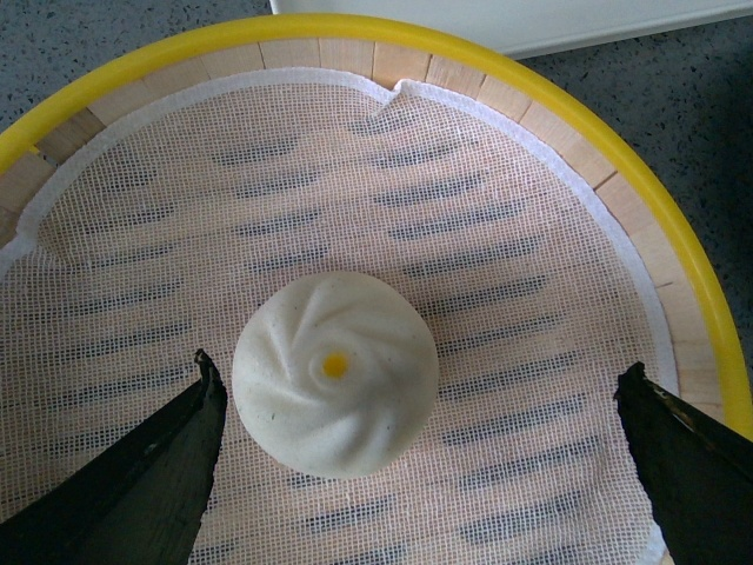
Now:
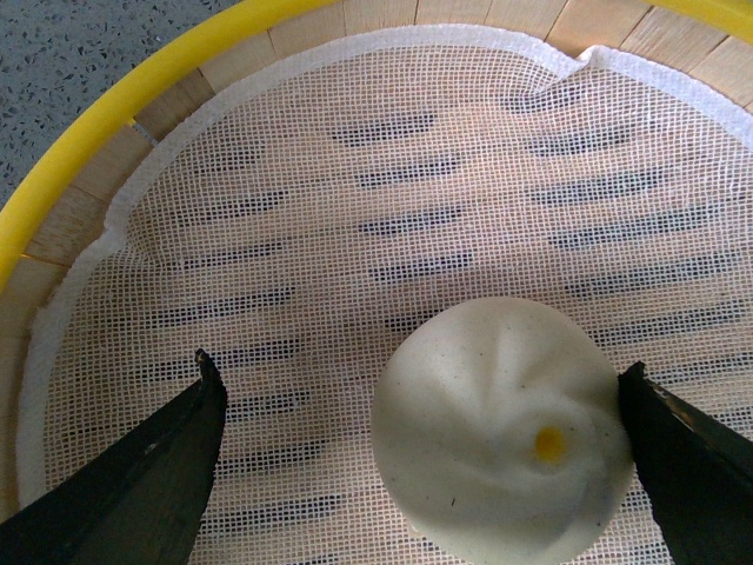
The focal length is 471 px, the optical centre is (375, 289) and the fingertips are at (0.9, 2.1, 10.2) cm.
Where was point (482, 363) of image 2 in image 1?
[295, 314]
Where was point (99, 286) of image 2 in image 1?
[15, 282]
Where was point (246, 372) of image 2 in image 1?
[144, 348]
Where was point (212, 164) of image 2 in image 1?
[111, 182]
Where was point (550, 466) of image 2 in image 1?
[334, 381]
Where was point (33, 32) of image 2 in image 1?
out of view
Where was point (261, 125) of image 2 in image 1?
[151, 150]
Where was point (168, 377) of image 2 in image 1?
[78, 356]
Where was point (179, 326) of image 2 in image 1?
[87, 315]
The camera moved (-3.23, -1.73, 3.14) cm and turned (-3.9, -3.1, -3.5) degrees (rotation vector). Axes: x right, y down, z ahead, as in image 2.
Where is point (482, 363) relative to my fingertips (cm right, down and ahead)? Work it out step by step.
In image 1: (295, 314)
Lens distortion: small
Corrected for the turn = (295, 314) rotated by (3.9, 3.1, 3.5) degrees = (321, 278)
Parallax in x = 321 − 482 = -161 px
Pixels from centre = 321 − 375 = -54 px
Depth = (focal length × move right − pixels from centre × move ahead) ÷ parallax = (471 × (-3.23) − (-54) × 3.14) ÷ (-161) = (-1521.33 − (-169.56)) ÷ (-161) = -1351.77 ÷ (-161) = 8.4 cm
Right of the camera = (x − centre x) × depth ÷ focal length = (482 − 375) × 8.4 ÷ 471 = 1.9 cm
Down from the camera = (y − centre y) × depth ÷ focal length = (363 − 289) × 8.4 ÷ 471 = 1.3 cm
From the fingertips = (right, down, depth) − fingertips = (1.9, 1.3, 8.4) − (0.9, 2.1, 10.2) = (1.0, -0.8, -1.8) cm
Is that point where the fingertips would close? maybe
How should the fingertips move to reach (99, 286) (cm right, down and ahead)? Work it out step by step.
In image 1: (15, 282)
Lens distortion: small
Corrected for the turn = (15, 282) rotated by (3.9, 3.1, 3.5) degrees = (54, 230)
Parallax in y = 230 − 286 = -56 px
Pixels from centre = 230 − 289 = -59 px
Depth = (focal length × move down − pixels from centre × move ahead) ÷ parallax = (471 × (-1.73) − (-59) × 3.14) ÷ (-56) = (-814.83 − (-185.26)) ÷ (-56) = -629.57 ÷ (-56) = 11.2 cm
Right of the camera = (x − centre x) × depth ÷ focal length = (99 − 375) × 11.2 ÷ 471 = -6.6 cm
Down from the camera = (y − centre y) × depth ÷ focal length = (286 − 289) × 11.2 ÷ 471 = -0.1 cm
From the fingertips = (right, down, depth) − fingertips = (-6.6, -0.1, 11.2) − (0.9, 2.1, 10.2) = (-7.5, -2.2, 1.0) cm
Is that point where the fingertips would close? no
